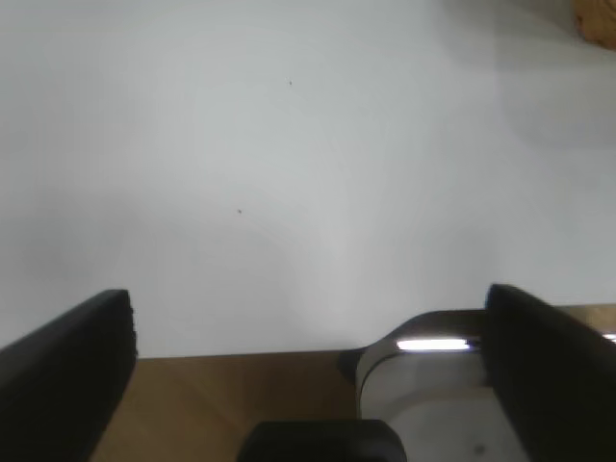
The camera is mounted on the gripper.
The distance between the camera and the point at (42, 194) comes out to 33.7 cm.
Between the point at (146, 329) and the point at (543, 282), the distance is 26.1 cm.
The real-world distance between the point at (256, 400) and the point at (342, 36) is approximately 24.9 cm.
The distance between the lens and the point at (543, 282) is 32.4 cm.
